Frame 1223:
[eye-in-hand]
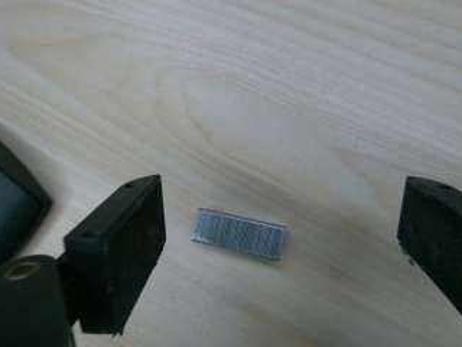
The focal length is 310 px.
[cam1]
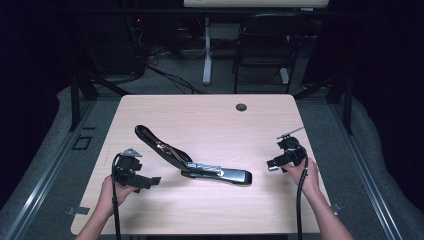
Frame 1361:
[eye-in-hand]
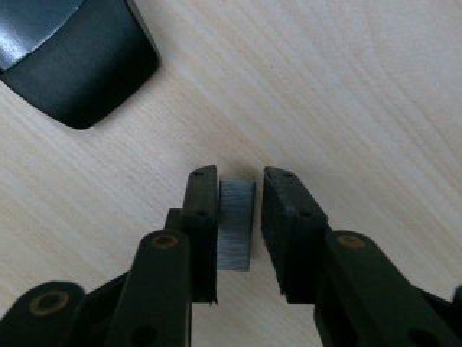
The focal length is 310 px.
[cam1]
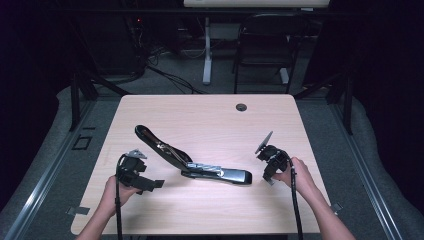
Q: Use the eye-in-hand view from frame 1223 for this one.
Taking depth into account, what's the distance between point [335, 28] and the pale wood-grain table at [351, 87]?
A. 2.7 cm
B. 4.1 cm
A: A
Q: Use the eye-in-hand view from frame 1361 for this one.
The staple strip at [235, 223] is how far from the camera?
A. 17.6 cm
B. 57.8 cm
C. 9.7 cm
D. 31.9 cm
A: C
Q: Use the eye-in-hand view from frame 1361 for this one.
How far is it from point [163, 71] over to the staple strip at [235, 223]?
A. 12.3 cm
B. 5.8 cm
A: B
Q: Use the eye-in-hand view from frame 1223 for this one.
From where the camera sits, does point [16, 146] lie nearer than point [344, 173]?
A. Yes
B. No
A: B
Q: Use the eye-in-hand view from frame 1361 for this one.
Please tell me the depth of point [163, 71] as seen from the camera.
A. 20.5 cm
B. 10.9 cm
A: B
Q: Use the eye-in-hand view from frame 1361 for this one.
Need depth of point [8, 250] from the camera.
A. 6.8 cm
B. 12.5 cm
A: B
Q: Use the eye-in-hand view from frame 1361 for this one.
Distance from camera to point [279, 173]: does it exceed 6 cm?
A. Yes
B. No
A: A
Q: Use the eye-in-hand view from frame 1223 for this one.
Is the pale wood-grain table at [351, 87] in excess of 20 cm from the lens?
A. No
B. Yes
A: A
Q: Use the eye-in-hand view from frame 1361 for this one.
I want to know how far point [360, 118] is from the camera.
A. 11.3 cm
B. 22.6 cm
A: A
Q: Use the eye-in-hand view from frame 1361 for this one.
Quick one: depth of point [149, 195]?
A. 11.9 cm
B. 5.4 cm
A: A
